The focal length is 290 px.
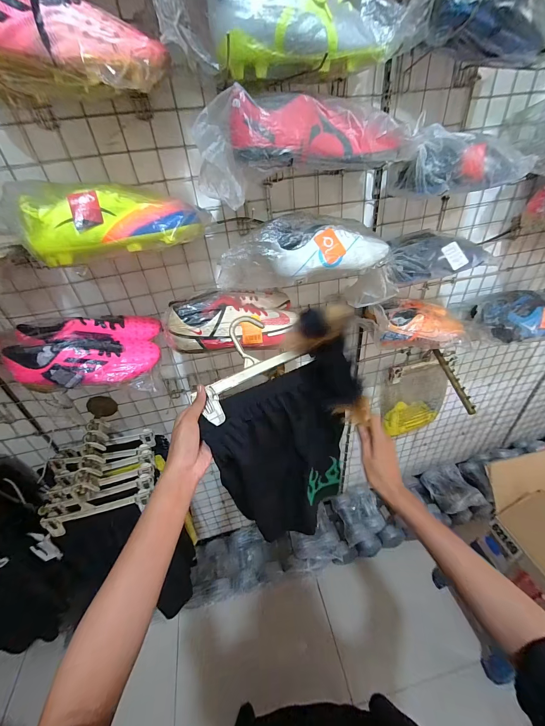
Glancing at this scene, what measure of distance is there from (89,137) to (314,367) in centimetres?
55.3

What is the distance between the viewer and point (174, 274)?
2.134ft

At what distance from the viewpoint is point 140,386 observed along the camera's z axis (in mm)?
552

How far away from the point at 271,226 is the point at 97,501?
0.743m

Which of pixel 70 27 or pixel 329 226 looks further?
pixel 329 226

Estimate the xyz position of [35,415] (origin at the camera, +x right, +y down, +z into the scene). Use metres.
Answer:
(-0.636, 0.142, 0.769)

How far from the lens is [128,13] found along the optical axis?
0.423m

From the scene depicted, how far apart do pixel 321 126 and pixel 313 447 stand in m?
0.528

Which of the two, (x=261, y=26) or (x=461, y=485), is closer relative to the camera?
(x=261, y=26)

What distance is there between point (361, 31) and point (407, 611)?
1.662 meters

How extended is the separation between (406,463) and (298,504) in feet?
3.487

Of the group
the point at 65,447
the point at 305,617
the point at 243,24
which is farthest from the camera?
the point at 305,617

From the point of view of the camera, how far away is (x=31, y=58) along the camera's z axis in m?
0.314

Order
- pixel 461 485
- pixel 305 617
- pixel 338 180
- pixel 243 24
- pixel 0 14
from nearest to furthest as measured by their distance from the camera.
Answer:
pixel 0 14 < pixel 243 24 < pixel 338 180 < pixel 305 617 < pixel 461 485

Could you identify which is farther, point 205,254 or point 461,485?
point 461,485

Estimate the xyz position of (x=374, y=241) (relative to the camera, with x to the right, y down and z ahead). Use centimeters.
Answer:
(19.8, -23.5, 55.3)

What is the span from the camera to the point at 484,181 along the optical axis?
509mm

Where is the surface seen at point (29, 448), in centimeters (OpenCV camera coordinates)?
(-71.0, 25.0, 83.5)

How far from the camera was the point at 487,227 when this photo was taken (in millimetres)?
781

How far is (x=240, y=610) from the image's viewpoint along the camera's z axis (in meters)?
1.190

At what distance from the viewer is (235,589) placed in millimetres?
1226

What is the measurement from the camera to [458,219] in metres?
0.748

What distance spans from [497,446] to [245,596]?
1.446m
